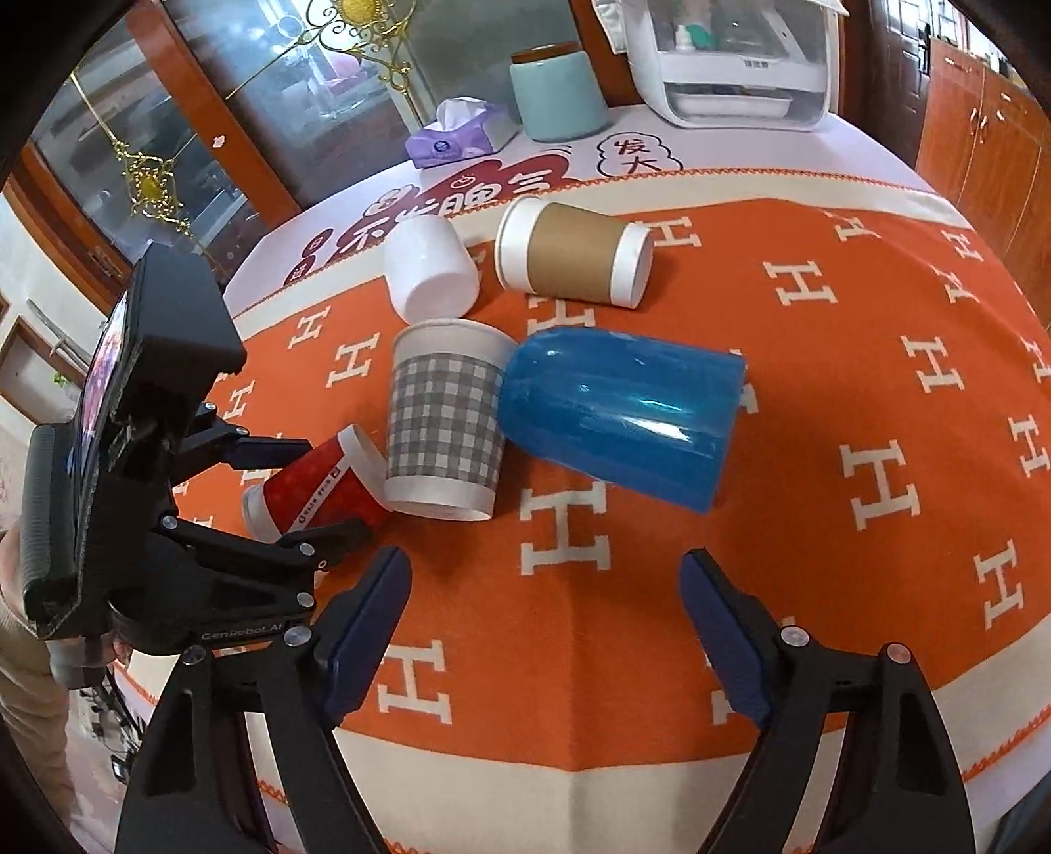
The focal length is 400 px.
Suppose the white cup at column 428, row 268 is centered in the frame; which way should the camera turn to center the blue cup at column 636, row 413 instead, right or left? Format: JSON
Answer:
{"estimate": "right"}
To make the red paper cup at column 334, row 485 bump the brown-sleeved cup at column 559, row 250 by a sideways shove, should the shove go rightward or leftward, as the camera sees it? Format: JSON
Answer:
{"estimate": "rightward"}
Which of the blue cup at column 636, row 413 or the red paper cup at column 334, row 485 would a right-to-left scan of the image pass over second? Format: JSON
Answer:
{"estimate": "the red paper cup"}
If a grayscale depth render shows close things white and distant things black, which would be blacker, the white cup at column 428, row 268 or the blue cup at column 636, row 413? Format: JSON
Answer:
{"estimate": "the white cup"}
